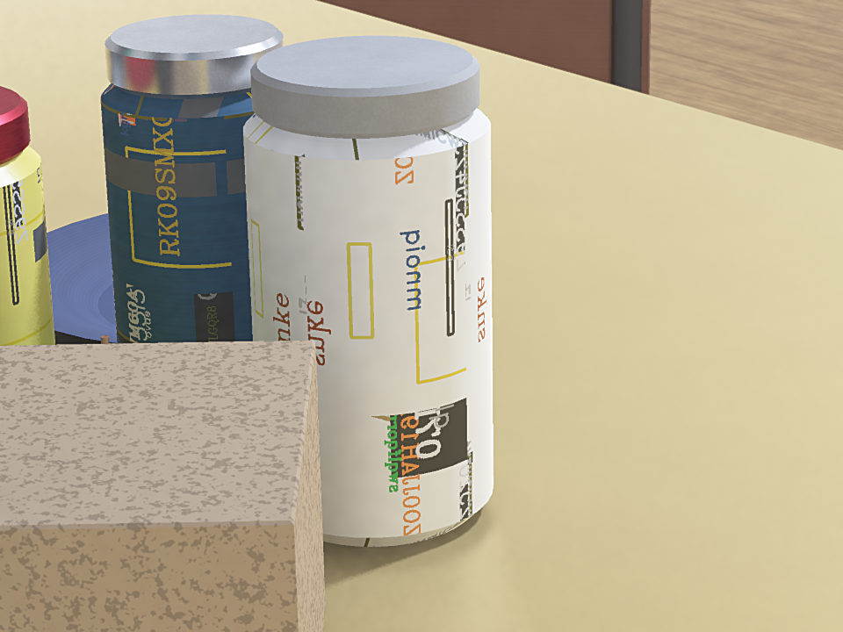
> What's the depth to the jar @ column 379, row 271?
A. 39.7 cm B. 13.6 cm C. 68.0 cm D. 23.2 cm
C
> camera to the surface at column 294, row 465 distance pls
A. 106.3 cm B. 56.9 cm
B
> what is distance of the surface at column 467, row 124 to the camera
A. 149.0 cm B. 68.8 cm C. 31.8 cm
B
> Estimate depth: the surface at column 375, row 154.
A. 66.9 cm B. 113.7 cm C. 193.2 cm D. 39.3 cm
A
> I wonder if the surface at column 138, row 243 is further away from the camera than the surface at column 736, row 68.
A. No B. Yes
A
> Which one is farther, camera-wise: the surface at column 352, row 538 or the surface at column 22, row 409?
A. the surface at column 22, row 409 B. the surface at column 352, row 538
B
